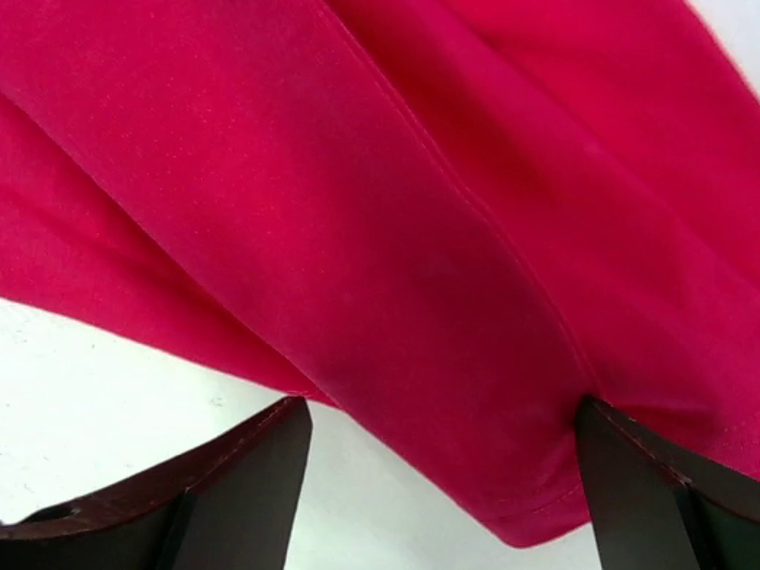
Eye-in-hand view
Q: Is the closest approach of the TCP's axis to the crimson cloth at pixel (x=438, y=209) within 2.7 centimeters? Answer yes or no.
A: No.
